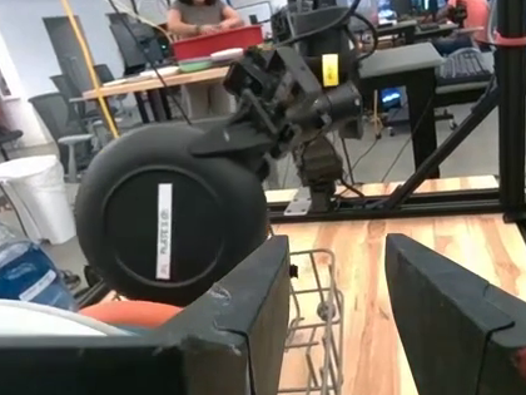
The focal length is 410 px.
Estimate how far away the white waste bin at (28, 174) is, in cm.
268.5
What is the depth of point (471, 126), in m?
0.72
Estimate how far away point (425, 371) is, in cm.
8.1
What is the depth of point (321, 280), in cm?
67.2
